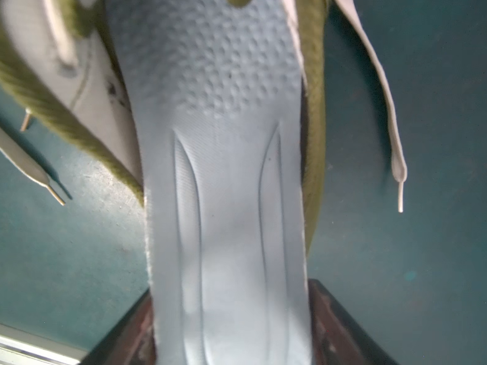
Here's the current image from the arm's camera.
How far in the gripper's pointing direction does the insole lie beyond the fingertips (mm)? Leave out the unit.
19
What's the sideways correction so the jaws line up with the insole (mm)? Leave out the unit. Count right as positive.
-7
From the gripper's perspective, how far above or below its aim is the insole (mm)? Leave out the unit. Count up as positive.
91
